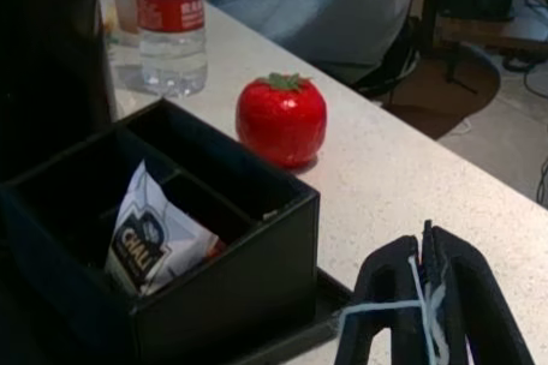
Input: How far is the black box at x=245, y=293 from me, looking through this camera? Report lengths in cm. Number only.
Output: 42.0
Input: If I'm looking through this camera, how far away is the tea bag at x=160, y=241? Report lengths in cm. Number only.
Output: 40.7
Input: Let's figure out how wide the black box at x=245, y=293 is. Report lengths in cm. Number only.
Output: 15.7
